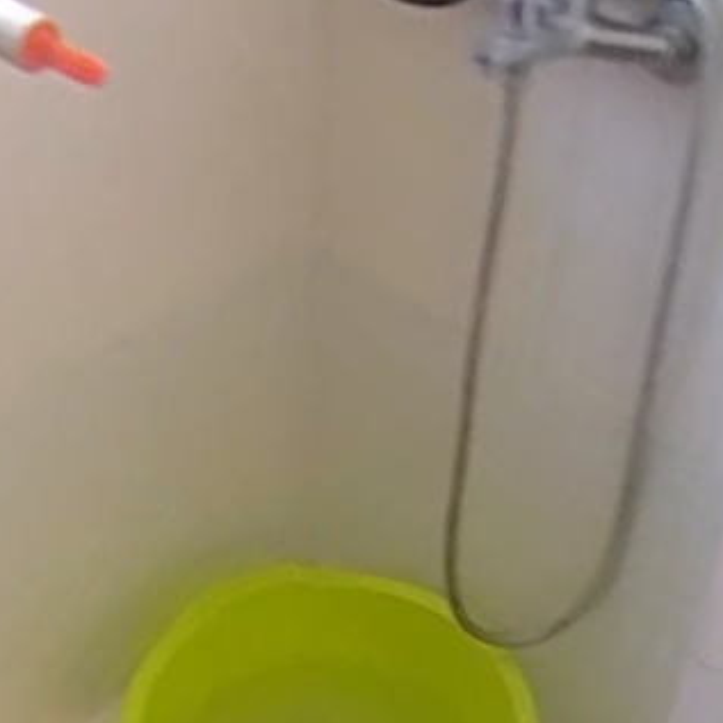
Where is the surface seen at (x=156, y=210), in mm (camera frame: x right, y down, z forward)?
(-218, -159, 1428)

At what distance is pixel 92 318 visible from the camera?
4.878 feet

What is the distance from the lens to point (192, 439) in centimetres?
149.8

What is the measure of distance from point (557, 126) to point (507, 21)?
106mm

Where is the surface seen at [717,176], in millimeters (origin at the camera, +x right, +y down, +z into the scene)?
(277, -143, 1043)

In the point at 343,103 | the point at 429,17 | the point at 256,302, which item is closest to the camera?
the point at 429,17

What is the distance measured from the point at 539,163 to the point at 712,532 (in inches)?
16.12

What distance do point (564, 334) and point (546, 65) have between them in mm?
281

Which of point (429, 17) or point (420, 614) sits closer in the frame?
point (429, 17)

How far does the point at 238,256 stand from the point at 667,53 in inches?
22.10

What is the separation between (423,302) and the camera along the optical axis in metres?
1.318

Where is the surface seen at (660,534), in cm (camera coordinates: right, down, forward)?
(29.8, 17.2, 130.5)

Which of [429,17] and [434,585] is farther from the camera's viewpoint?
[434,585]

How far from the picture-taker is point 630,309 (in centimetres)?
120.3

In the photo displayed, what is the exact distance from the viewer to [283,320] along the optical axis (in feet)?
4.695

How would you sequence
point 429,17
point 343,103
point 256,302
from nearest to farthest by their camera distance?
point 429,17 < point 343,103 < point 256,302

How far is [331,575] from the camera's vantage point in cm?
147.9

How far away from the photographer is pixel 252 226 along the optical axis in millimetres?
1409

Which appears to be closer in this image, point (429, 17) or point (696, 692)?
point (429, 17)

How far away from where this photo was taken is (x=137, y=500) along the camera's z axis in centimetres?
151.3

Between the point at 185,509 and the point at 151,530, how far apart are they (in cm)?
4.6

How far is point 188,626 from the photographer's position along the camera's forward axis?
151.3cm

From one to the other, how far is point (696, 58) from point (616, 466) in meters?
0.409
